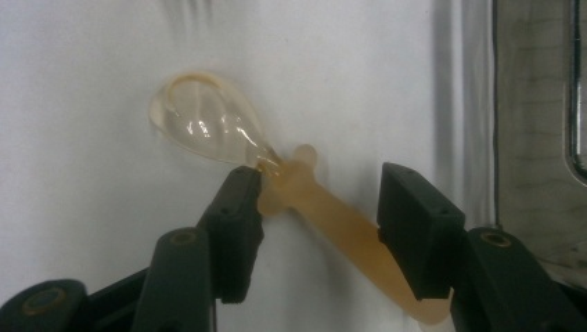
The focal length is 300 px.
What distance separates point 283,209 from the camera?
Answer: around 10.0 cm
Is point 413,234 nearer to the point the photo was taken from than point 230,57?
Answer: yep
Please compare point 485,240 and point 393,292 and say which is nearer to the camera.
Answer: point 485,240
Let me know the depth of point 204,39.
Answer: around 10.3 cm
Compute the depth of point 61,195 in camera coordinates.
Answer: around 10.2 cm
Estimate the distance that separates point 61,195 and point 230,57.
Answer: around 7.5 cm
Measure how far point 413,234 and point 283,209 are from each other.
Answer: around 4.2 cm
